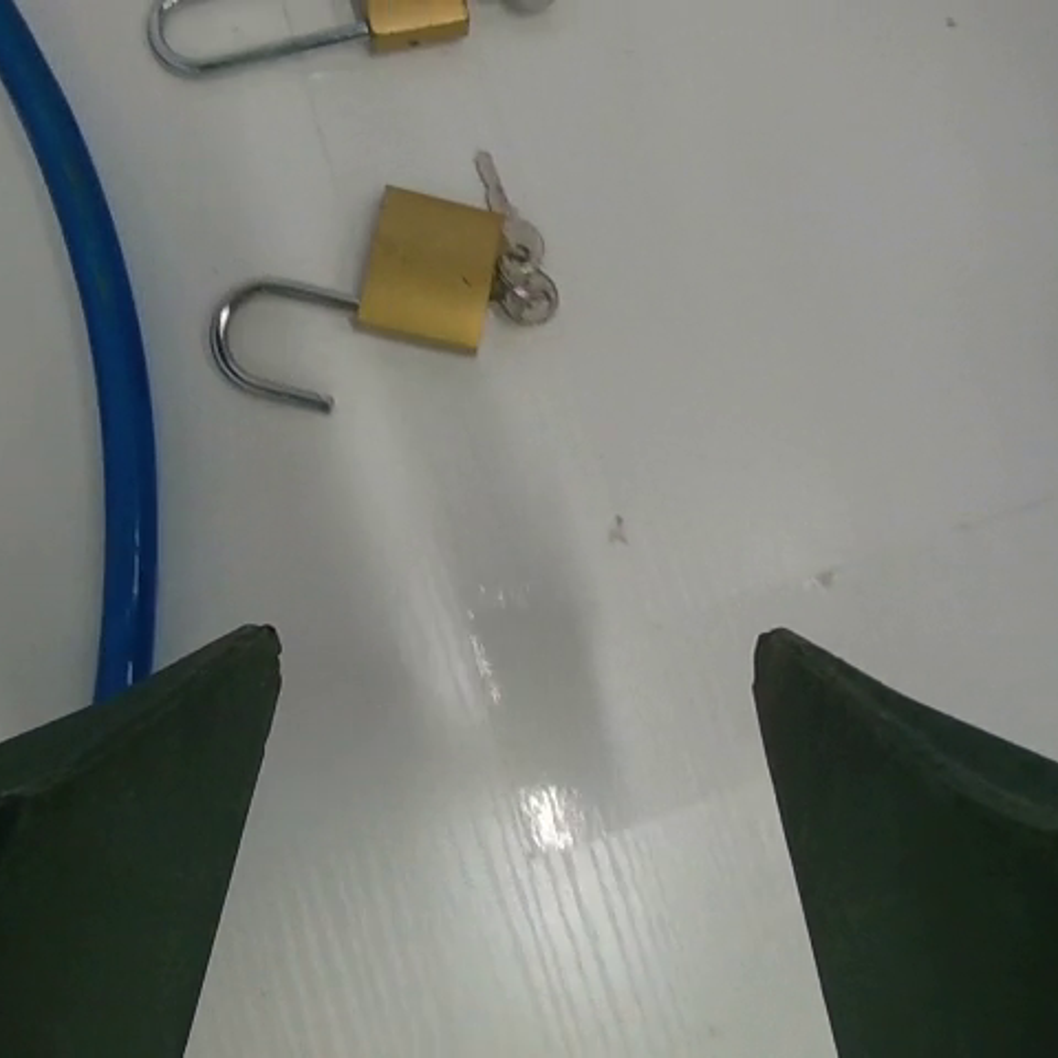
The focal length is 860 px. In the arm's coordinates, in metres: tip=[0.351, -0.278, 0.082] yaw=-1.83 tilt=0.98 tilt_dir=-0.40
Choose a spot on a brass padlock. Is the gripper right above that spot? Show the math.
Brass padlock: pixel (389, 34)
Spot straight below the gripper: (461, 638)
Offset right in the image ≈ -0.021 m
Offset up in the image ≈ 0.154 m
Image right, in the arm's axes = (cos(yaw), sin(yaw)) = (cos(-1.83), sin(-1.83)) = (-0.256, -0.967)
Image up, in the arm's axes = (-sin(yaw), cos(yaw)) = (0.967, -0.256)
Move = offset right × image right + offset up × image up = -0.021 × (-0.256, -0.967) + 0.154 × (0.967, -0.256) = (0.154, -0.019) m
New position = tip + move = (0.351, -0.278) + (0.154, -0.019) = (0.505, -0.297) m
Distance to move = √(0.154² + (-0.019)²) = 0.155 m
Lined up (within 0.02 m)? 0.155 ≥ 0.02, so no
